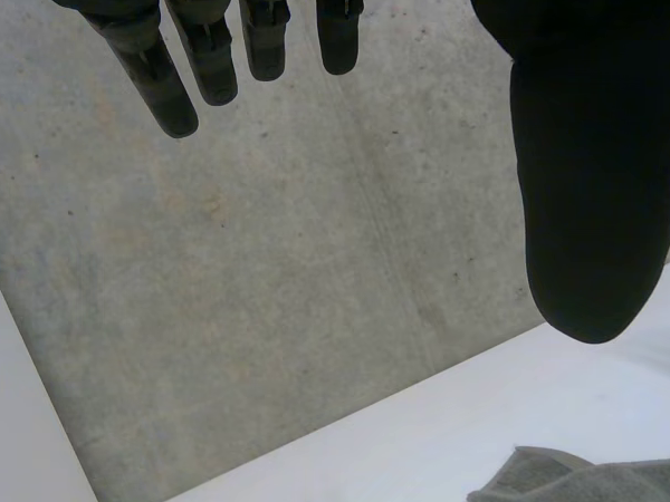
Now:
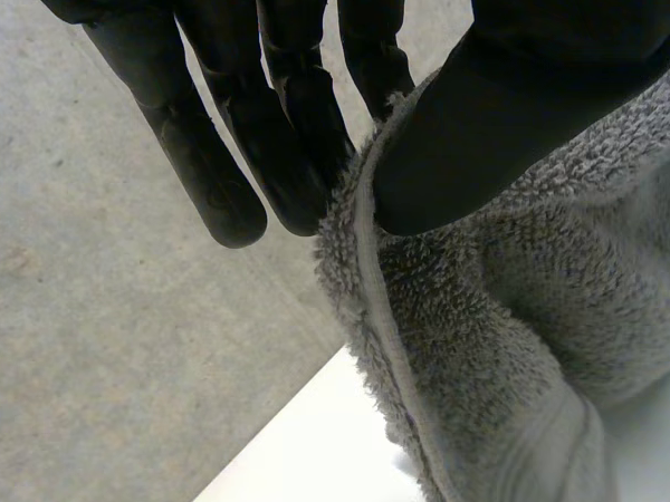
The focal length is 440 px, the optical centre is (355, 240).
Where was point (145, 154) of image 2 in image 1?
[332, 144]
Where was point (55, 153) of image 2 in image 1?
[264, 126]
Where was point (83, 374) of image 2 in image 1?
[229, 311]
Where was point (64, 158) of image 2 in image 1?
[269, 132]
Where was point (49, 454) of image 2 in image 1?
[188, 364]
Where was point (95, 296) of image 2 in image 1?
[257, 251]
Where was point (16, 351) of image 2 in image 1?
[190, 276]
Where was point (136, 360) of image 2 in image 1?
[270, 316]
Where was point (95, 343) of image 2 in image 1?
[245, 290]
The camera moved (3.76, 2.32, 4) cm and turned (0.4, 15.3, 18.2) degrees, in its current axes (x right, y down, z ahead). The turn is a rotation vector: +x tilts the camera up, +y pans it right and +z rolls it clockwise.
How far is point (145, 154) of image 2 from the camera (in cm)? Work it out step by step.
Same point in image 1: (332, 144)
Lens distortion: small
Without the rotation = (332, 144) rotated by (-0.4, -15.3, -18.2) degrees = (181, 173)
Parallax in x = 181 - 145 = 36 px
Pixels from centre = 181 - 355 = -174 px
Depth = (focal length * move right - pixels from centre * move ahead) / parallax = (440 * 3.76 - (-174) * 4) / 36 = (1654.4 - (-696)) / 36 = 2350.4 / 36 = 65.3 cm
